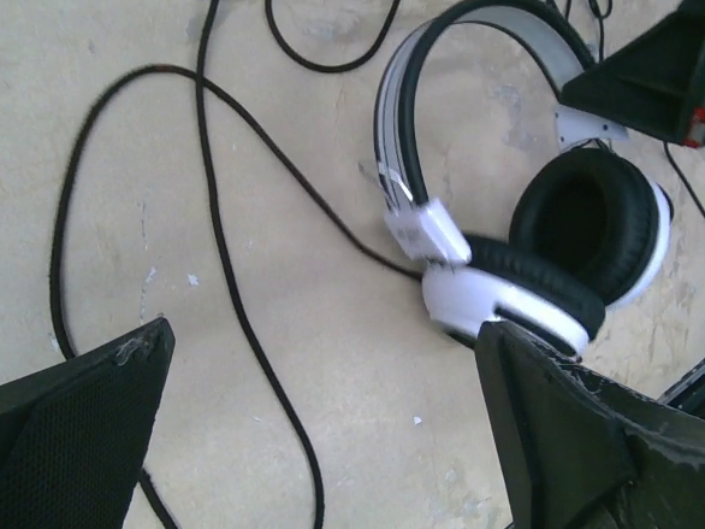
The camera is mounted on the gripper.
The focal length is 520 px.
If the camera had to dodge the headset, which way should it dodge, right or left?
left

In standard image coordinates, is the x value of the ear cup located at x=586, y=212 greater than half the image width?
yes

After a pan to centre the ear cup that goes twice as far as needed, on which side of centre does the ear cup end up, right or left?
left

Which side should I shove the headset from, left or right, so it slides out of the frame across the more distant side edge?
right

